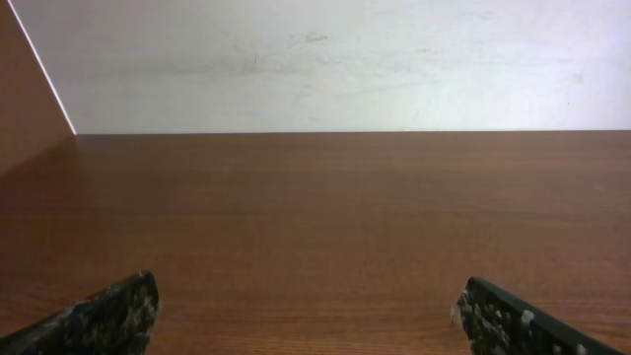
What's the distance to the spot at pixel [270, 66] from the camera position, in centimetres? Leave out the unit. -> 57.4
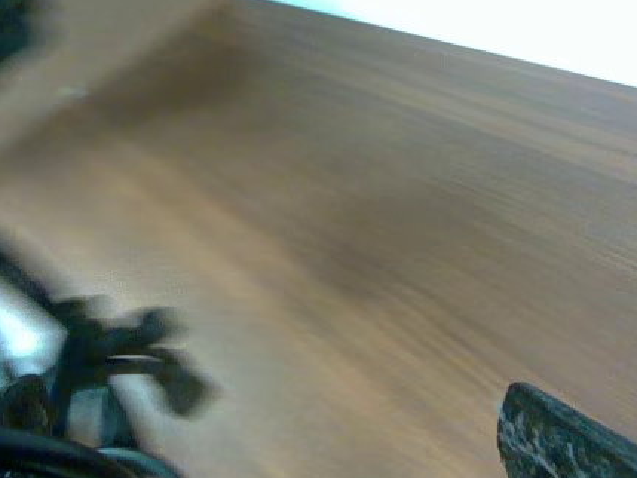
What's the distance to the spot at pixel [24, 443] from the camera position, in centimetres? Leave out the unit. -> 8.1
